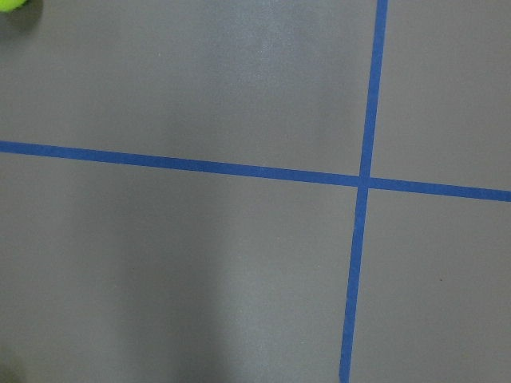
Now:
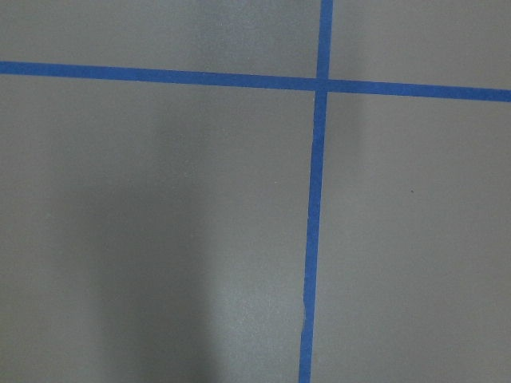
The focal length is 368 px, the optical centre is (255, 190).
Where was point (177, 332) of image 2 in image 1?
out of view
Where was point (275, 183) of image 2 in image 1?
[318, 266]
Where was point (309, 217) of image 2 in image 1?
[347, 299]
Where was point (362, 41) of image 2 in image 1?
[401, 145]
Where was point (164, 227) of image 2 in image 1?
[216, 302]
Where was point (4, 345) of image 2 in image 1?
out of view
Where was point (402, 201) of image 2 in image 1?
[431, 288]
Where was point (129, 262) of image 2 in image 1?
[183, 333]
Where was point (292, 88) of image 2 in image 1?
[337, 183]
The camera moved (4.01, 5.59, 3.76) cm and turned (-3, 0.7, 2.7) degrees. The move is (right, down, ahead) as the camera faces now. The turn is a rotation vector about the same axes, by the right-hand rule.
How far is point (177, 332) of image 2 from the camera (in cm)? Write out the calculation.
Same point in image 1: out of view, so can't triangulate
Estimated depth ≈ 30.8 cm
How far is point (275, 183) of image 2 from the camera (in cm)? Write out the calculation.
Same point in image 1: (318, 266)
Lens distortion: small
Corrected for the turn = (318, 266) rotated by (3, -0.7, -2.7) degrees = (316, 243)
Disparity in y = 243 - 183 = 60 px
Pixels from centre = 243 - 190 = 53 px
Depth = (focal length · move down - pixels from centre · move ahead) / disparity = (368 · 5.59 - 53 · 3.76) / 60 = (2057.12 - 199.28) / 60 = 1857.84 / 60 = 31.0 cm
